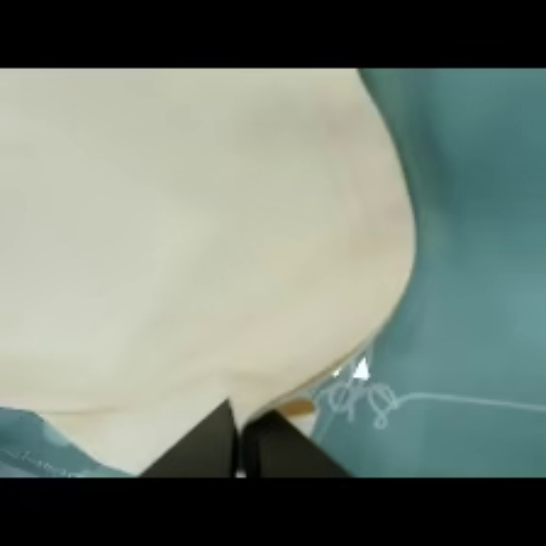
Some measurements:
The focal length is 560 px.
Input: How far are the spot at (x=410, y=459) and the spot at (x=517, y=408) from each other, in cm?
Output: 5.4 centimetres.
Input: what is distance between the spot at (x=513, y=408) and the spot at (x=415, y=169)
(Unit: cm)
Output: 8.6 centimetres.
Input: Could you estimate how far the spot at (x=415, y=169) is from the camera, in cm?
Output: 16.1 centimetres.
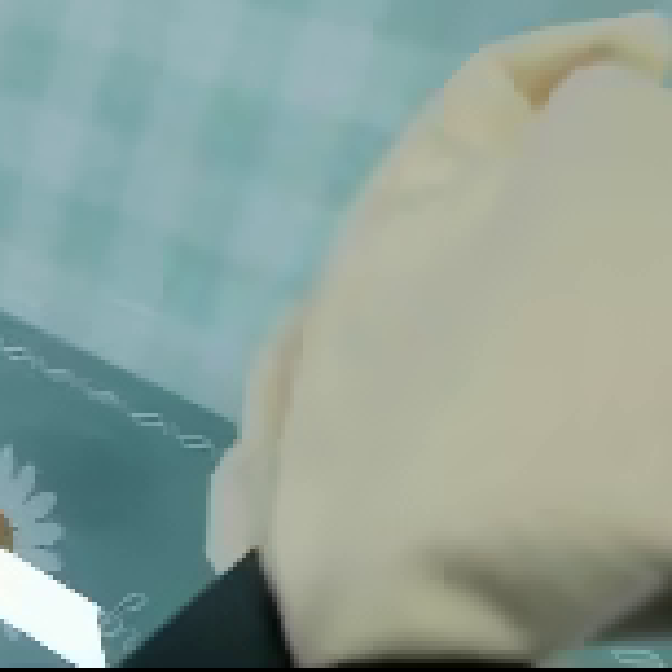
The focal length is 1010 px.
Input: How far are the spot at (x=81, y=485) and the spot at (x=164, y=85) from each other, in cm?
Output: 23.3 centimetres.
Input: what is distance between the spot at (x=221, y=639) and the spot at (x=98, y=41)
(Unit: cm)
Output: 48.7 centimetres.
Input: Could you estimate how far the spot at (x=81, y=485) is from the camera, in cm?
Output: 58.4 centimetres.
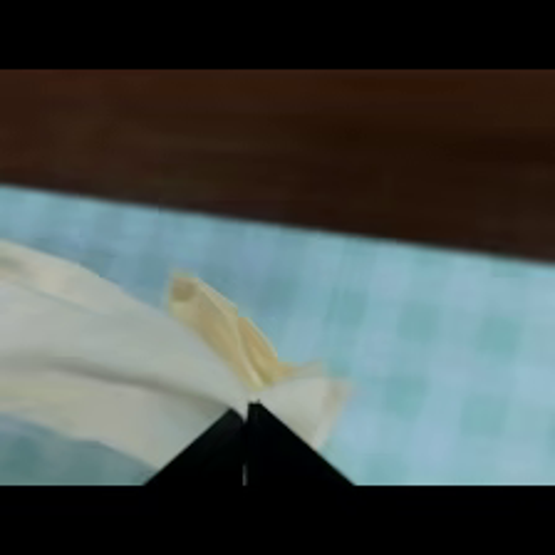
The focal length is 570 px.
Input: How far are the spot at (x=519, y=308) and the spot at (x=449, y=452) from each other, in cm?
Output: 15.9 centimetres.
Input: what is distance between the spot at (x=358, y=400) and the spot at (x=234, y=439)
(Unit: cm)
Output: 43.5 centimetres.
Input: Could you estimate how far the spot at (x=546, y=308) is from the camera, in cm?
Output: 56.2 centimetres.
